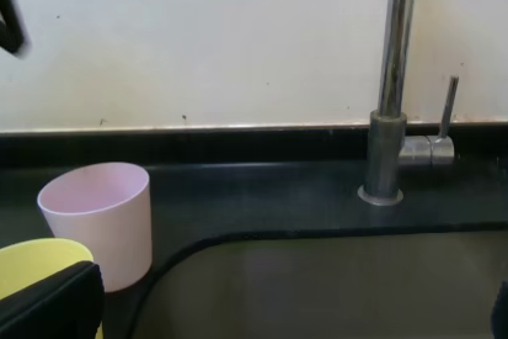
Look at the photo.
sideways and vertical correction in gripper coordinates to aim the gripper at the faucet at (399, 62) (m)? Go 0.091 m right and 0.033 m down.
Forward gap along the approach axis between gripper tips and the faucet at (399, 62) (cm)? Roughly 31.5 cm ahead of the tips.
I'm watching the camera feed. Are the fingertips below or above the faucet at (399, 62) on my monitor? In the photo, the fingertips are below the faucet at (399, 62).
